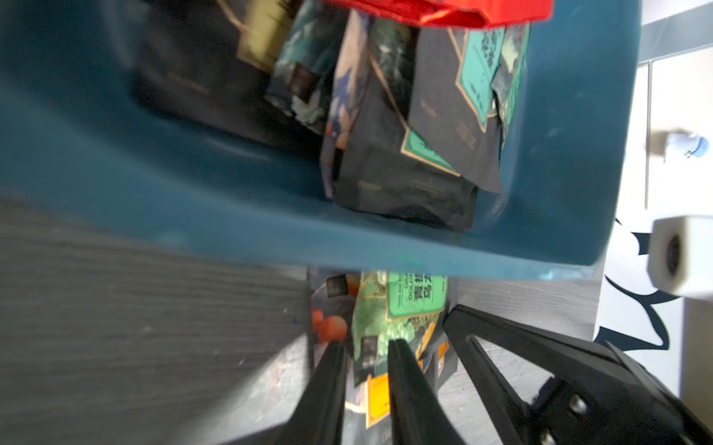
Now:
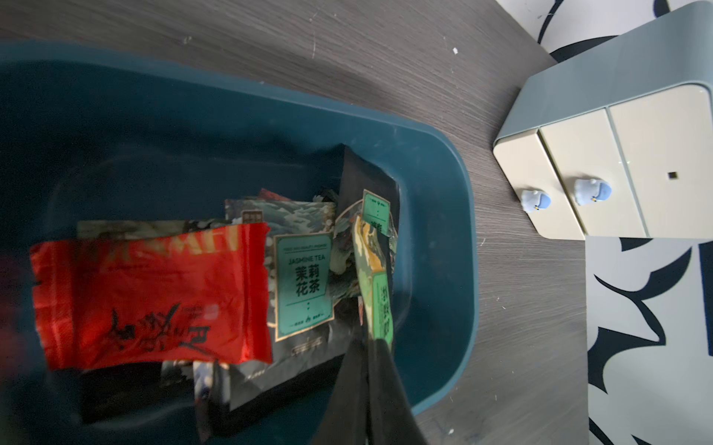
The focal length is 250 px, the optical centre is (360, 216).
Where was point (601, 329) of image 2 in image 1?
[602, 329]
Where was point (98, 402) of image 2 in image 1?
[164, 73]
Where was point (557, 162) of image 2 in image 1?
[655, 109]
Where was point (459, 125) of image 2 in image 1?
hidden
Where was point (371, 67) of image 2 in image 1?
out of view
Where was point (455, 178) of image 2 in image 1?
[624, 34]
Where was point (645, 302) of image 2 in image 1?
[653, 306]
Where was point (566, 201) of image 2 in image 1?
[645, 161]
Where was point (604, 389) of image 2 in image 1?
hidden
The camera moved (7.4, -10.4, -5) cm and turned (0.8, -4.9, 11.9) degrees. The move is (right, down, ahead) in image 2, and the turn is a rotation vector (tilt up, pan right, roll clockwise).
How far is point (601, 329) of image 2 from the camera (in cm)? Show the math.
In image 1: (602, 329)
Lens distortion: small
Without the rotation = (602, 329) rotated by (-0.8, 4.9, -11.9) degrees = (670, 284)
Parallax in x = 670 − 601 = 69 px
Pixels from centre = 670 − 360 = 310 px
Depth = (focal length × move right − pixels from centre × move ahead) / parallax = (250 × 7.4 − 310 × (-5)) / 69 = (1850 − (-1550)) / 69 = 3400 / 69 = 49.3 cm
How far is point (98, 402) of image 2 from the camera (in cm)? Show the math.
In image 1: (164, 73)
Lens distortion: small, but non-square pixels can throw off triangulation
Depth ≈ 11.6 cm
